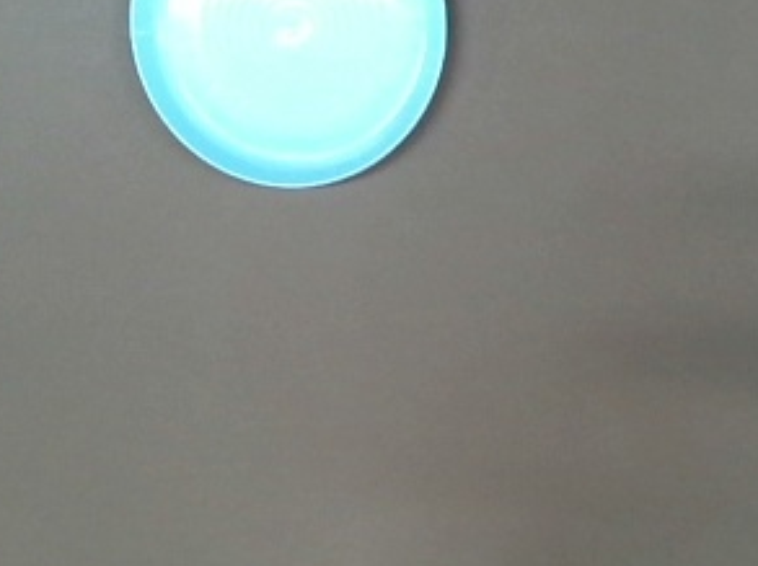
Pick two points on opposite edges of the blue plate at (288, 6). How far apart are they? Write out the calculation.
Real size ≈ 18.4 cm
Opposite edges: (130, 24), (446, 24)
Size in the image = 446 - 130 = 316 px
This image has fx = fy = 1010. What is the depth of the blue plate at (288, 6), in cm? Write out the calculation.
Distance = focal length × real size / size in the image = 1010 × 18.4 / 316 = 58.8 cm
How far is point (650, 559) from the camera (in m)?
0.651
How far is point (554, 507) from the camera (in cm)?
64.7
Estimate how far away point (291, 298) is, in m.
0.626
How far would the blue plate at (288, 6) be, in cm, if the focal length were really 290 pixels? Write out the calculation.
Distance = focal length × real size / size in the image = 290 × 18.4 / 316 = 16.9 cm
